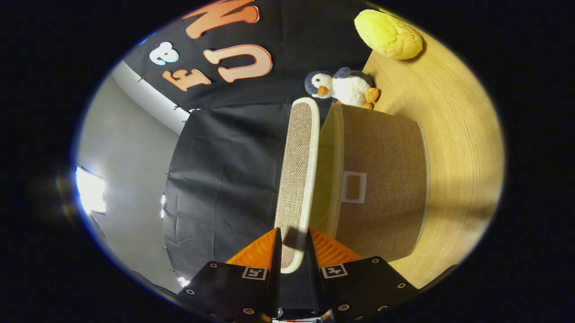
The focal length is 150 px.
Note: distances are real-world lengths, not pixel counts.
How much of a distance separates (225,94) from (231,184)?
0.71m

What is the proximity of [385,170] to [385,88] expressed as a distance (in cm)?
29.4

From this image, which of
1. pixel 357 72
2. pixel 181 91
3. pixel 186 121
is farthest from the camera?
pixel 186 121

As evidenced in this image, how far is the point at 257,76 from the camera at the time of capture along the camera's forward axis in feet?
2.11

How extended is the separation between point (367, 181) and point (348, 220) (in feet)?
0.19

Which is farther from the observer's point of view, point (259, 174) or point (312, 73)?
point (259, 174)

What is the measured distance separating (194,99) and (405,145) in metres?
1.29

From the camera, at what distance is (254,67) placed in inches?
22.23

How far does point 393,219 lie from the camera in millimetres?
151

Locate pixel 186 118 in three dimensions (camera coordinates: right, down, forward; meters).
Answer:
(-1.118, -0.605, 1.204)

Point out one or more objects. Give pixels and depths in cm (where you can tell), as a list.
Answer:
- storage box [382, 179]: 16.2 cm
- small plush penguin [343, 87]: 36.5 cm
- round yellow plush [388, 33]
- lid [296, 179]
- black cloth wall [224, 179]: 90.3 cm
- light wooden worktop [453, 134]

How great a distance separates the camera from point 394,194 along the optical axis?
0.517ft

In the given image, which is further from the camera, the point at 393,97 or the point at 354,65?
the point at 354,65

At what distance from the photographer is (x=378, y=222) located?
0.15 meters

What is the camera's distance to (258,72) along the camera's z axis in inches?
23.87

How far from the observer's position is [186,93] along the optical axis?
0.75 meters

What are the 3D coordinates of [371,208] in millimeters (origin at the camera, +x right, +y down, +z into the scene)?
(99, 58, 156)

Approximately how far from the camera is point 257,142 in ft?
3.04
